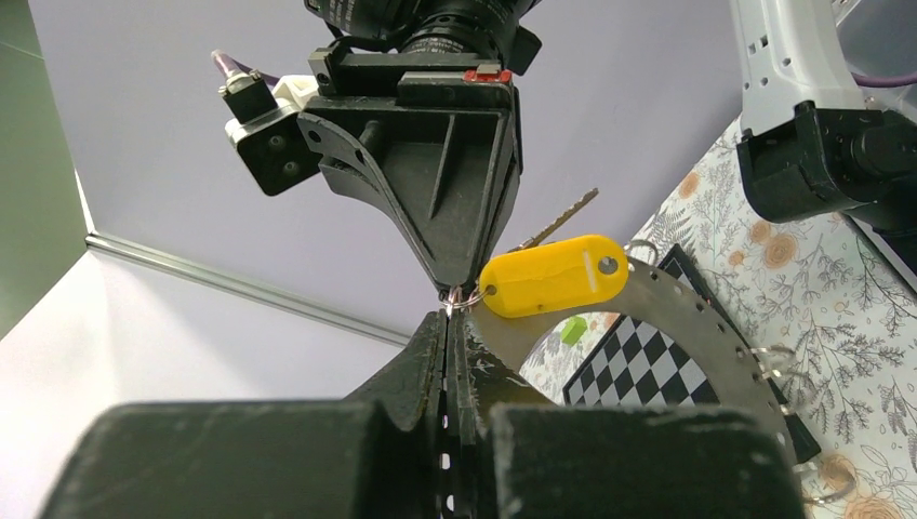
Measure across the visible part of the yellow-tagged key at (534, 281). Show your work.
Real span: about 4.5 cm
Endpoints: (485, 293), (626, 260)
Span in pixels = sqrt((626 - 485)^2 + (293 - 260)^2) = 145 px
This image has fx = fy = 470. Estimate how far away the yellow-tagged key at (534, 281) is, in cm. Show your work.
Distance from the camera = focal length * real span / span in pixels = 470 * 4.5 / 145 = 14.6 cm
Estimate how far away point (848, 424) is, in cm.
36.7
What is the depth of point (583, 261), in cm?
14.6
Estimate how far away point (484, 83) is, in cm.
18.8
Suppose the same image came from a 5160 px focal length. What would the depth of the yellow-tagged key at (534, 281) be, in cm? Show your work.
Distance from the camera = focal length * real span / span in pixels = 5160 * 4.5 / 145 = 160.1 cm
